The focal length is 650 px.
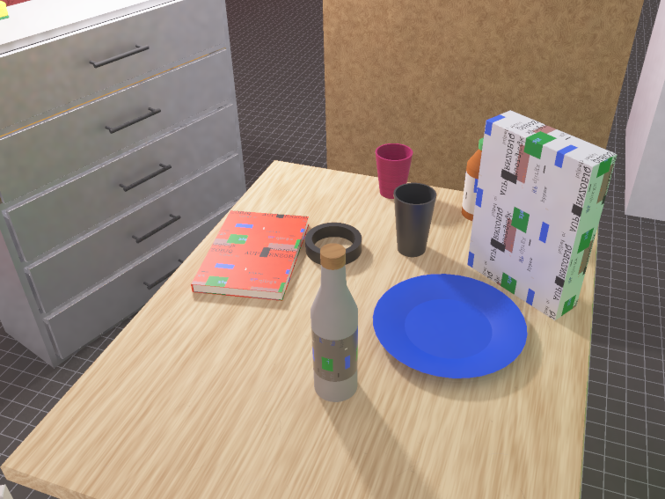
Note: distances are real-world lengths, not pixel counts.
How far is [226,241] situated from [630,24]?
94.2cm

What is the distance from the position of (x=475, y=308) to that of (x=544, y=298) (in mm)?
104

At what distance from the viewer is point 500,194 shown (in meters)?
0.99

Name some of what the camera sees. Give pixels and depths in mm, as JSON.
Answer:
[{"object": "bottle", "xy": [334, 329], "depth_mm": 799}, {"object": "cup", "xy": [392, 169], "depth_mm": 1240}, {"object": "box", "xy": [537, 210], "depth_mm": 941}]

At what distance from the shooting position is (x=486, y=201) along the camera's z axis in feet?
3.34

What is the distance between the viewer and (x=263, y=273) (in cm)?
107.7

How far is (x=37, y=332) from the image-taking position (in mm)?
1733

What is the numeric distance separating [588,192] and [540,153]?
8.4 cm

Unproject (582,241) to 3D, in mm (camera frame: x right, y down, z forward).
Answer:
(356, -11, 925)

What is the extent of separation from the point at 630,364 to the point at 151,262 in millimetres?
1386

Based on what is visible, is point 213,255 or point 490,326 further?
point 213,255

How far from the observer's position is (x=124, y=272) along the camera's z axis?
1.87 metres

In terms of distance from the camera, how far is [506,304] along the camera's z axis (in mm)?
1009

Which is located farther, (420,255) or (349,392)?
(420,255)

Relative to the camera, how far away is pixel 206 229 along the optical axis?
2.08m

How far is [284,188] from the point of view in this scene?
4.359 ft

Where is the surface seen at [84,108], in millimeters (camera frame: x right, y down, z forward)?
(-600, -340, 1577)

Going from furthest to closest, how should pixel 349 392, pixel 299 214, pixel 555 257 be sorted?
pixel 299 214
pixel 555 257
pixel 349 392
